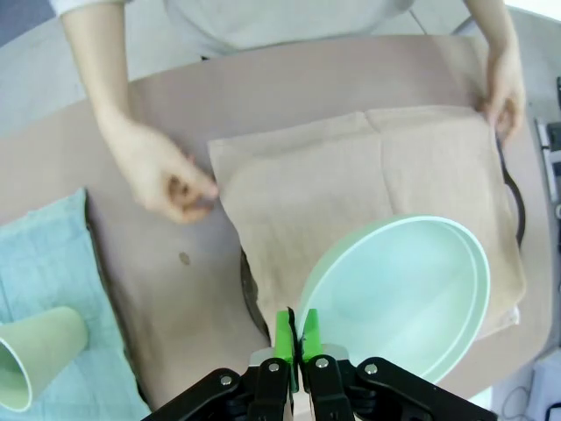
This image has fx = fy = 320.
please estimate depth for the spot at pixel (365, 307)
=> Maybe 17.0 cm.
Where along the depth axis is the spot at pixel (144, 210), counting from the camera?
=> Somewhere near 35.6 cm.
quick check: the spot at pixel (431, 312) or the spot at pixel (67, 263) closer to cam?
=> The spot at pixel (431, 312) is nearer.
does the spot at pixel (10, 160) sit further than 10 cm away from the lens
Return a boolean.
=> true
Is the spot at pixel (371, 90) set back farther from the camera than the spot at pixel (95, 329)? Return a boolean.
=> true
I want to know how far the spot at pixel (95, 329) is from the spot at pixel (431, 312).
=> approx 37.0 cm
